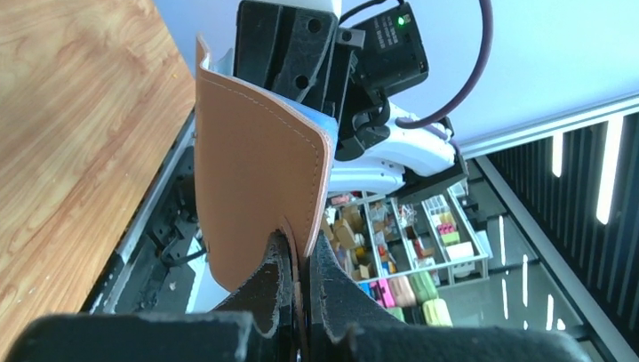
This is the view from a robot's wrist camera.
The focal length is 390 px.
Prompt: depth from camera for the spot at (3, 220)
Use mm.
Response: 265 millimetres.

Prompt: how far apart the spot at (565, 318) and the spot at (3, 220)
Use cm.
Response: 495.6 centimetres.

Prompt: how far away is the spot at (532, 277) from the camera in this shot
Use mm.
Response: 4323 millimetres.

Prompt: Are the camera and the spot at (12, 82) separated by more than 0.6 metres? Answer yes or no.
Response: No.

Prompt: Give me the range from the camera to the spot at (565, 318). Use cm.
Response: 407.0 centimetres.

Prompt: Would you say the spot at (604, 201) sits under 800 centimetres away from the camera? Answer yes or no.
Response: Yes.

